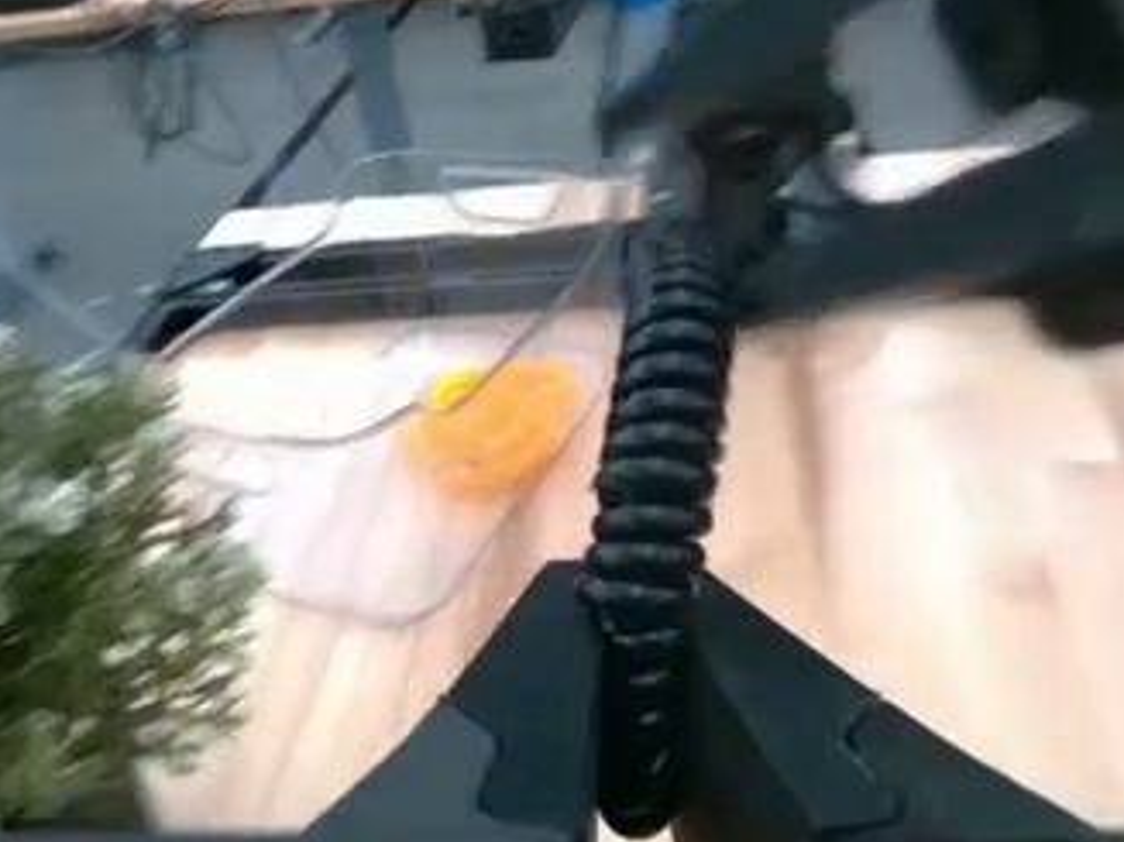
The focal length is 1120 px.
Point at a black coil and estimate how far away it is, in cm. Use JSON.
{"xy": [651, 472], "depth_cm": 9.5}
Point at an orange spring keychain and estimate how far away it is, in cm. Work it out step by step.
Pixel: (493, 421)
Edges: (403, 445), (573, 419)
Size in pixels = sqrt((573 - 403)**2 + (445 - 419)**2) = 172 px
Physical size ~ 9.1 cm
Depth = focal length * physical size / size in pixels = 1120 * 9.1 / 172 = 59.3 cm
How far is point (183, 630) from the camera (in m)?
0.310
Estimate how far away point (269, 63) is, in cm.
286.4
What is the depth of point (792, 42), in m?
0.110
